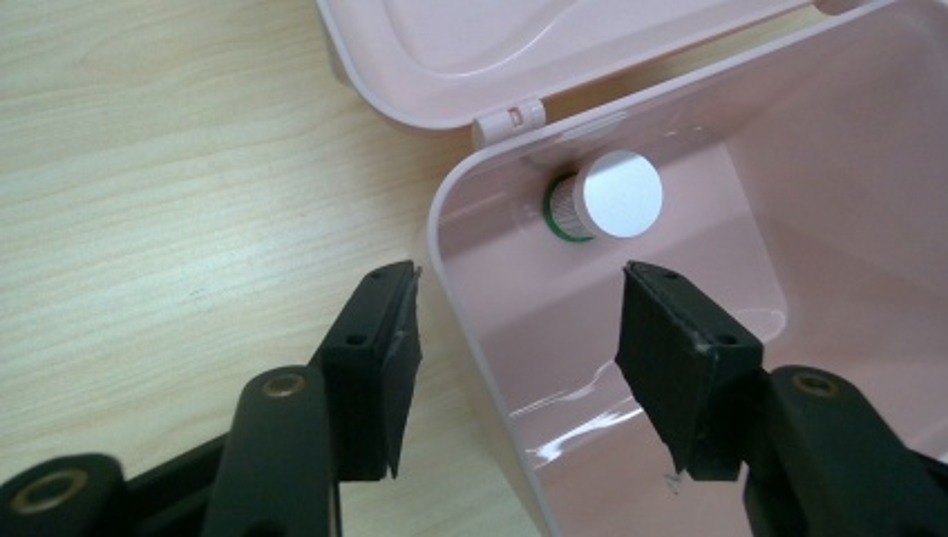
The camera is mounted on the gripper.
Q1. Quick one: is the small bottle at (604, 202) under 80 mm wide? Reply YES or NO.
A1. YES

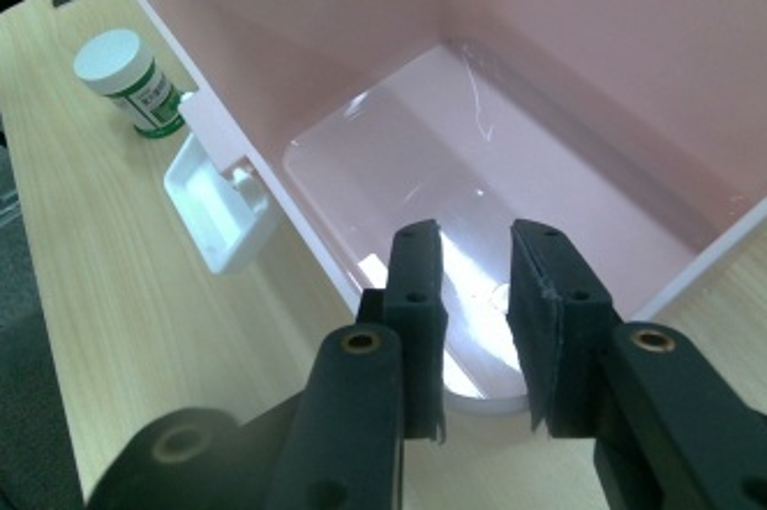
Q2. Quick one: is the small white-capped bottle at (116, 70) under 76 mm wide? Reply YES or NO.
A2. YES

